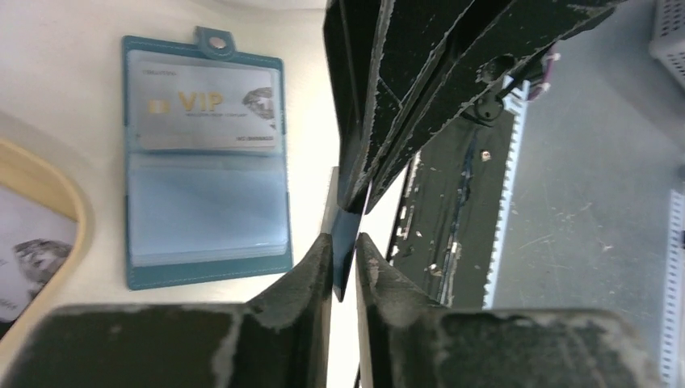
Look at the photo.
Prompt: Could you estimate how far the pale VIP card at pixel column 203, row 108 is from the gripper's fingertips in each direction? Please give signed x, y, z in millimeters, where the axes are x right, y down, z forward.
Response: -93, -75, 79

